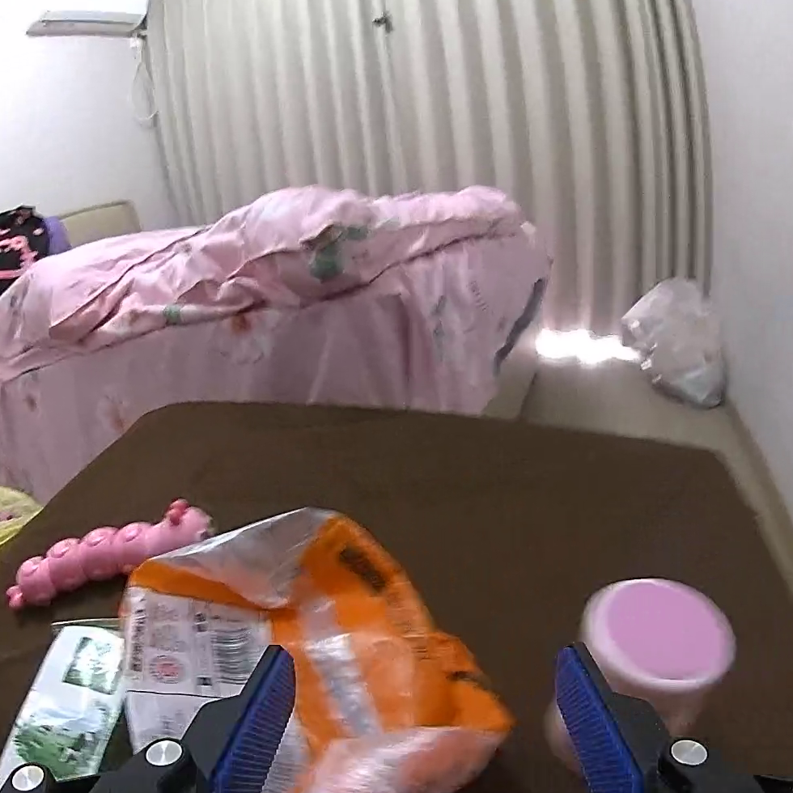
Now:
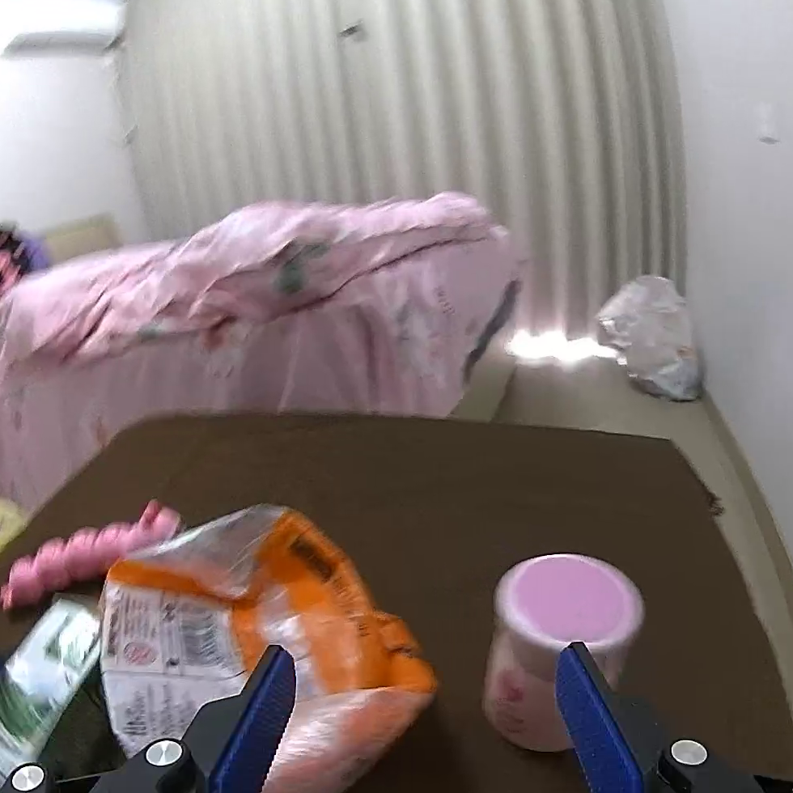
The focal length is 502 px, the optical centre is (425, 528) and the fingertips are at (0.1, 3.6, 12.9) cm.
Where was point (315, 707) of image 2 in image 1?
[373, 744]
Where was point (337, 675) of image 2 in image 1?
[392, 704]
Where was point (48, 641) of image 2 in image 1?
[69, 658]
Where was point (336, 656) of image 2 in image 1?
[390, 682]
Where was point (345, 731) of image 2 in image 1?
[408, 774]
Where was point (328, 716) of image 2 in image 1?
[390, 757]
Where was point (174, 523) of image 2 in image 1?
[203, 524]
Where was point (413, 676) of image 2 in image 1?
[484, 713]
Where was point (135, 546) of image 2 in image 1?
[160, 548]
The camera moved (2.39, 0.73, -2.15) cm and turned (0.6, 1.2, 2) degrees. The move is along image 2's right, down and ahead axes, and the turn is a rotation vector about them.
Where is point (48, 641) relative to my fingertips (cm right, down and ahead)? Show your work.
Match in image 1: (69, 658)
Lens distortion: large, but it mostly cancels out here
With the camera's turn undone = (69, 658) rotated by (-0.6, -1.2, -2) degrees = (57, 678)
Parallax in y = 678 - 641 = 37 px
Pixels from centre = 678 - 528 = 150 px
Depth = (focal length * move down - pixels from centre * move ahead) / parallax = (502 * 0.73 - 150 * (-2.15)) / 37 = (366.46 - (-322.5)) / 37 = 688.96 / 37 = 18.6 cm
Right of the camera: about -18.1 cm
Down from the camera: about 5.4 cm
From the fingertips = (right, down, depth) - fingertips = (-18.1, 5.4, 18.6) - (0.1, 3.6, 12.9) = (-18.2, 1.8, 5.7) cm
Is that point where the fingertips would close? no
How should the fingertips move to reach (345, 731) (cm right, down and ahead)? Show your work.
Match in image 1: (408, 774)
Lens distortion: too large to triangulate
Depth by eye: about 15.4 cm
Right of the camera: about -2.7 cm
Down from the camera: about 6.7 cm
From the fingertips = (right, down, depth) - fingertips = (-2.7, 6.7, 15.4) - (0.1, 3.6, 12.9) = (-2.8, 3.1, 2.5) cm
Is that point where the fingertips would close? no
